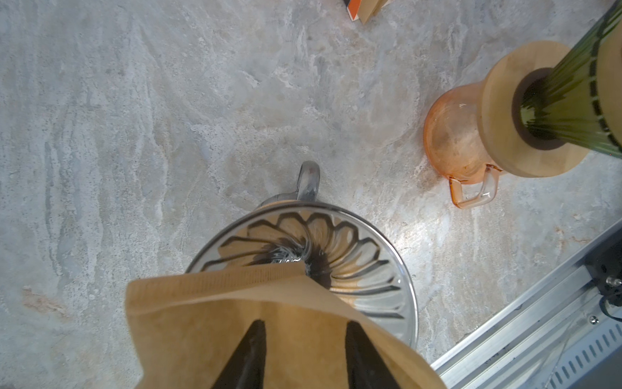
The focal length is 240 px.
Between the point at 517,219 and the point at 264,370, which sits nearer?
the point at 264,370

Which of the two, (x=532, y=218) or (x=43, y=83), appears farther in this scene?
(x=532, y=218)

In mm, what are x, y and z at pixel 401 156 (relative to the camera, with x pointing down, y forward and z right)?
(-42, 286, 107)

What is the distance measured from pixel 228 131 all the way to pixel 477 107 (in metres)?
0.239

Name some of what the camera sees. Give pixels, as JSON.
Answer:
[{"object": "coffee filter", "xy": [193, 328]}, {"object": "orange glass server", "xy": [452, 139]}, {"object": "clear ribbed dripper", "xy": [397, 269]}]

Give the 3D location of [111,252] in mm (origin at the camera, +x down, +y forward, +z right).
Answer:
(59, 258, -219)

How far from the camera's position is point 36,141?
249mm

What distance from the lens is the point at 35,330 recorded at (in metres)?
0.252

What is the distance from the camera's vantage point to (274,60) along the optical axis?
0.888ft

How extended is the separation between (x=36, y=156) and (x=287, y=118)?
0.269 meters

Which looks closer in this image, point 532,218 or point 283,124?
point 283,124

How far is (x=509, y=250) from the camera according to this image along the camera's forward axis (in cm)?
30.1

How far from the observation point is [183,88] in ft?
0.860

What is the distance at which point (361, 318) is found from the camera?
0.292ft

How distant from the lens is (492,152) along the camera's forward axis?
0.193 meters

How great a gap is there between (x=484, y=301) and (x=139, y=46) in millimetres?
487

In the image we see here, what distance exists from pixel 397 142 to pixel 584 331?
33.2 centimetres

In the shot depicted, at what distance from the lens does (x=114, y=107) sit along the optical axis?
256mm
